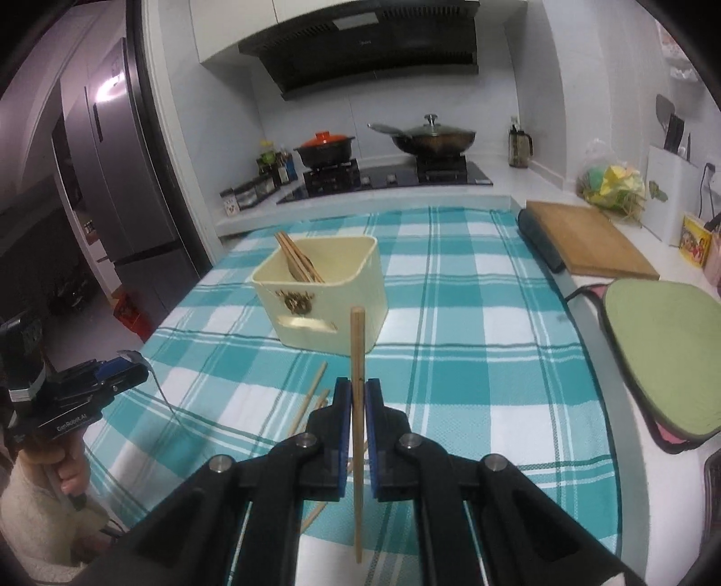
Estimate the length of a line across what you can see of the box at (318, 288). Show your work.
Real size ≈ 17.9 cm
Endpoints: (315, 237), (323, 352)
Apparent size = √((323 - 315)² + (352 - 237)²) = 115 px
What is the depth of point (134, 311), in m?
1.471
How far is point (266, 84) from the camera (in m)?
0.981
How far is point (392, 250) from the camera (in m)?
0.593
